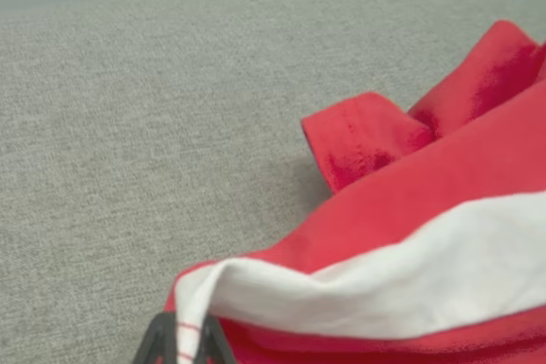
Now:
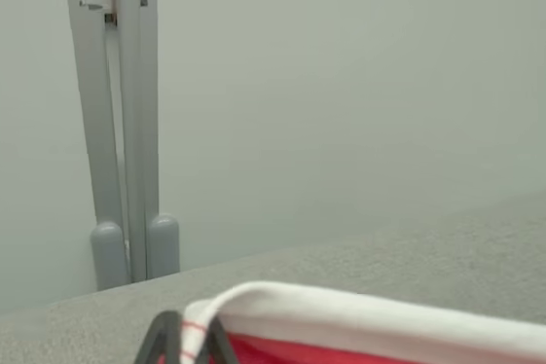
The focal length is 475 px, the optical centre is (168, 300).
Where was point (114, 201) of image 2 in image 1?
out of view
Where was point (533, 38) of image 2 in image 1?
out of view
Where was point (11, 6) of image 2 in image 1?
out of view
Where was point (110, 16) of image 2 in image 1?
out of view
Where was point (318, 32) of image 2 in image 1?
out of view
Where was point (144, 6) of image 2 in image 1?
out of view
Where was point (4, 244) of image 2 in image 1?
out of view
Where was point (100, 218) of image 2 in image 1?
out of view
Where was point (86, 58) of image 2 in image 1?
out of view
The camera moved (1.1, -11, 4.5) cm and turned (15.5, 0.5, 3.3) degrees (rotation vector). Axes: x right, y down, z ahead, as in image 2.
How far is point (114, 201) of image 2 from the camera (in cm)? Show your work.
In image 1: out of view, so can't triangulate
Depth: about 54.2 cm
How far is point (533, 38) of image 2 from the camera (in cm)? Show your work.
In image 1: out of view, so can't triangulate
Depth: about 57.9 cm
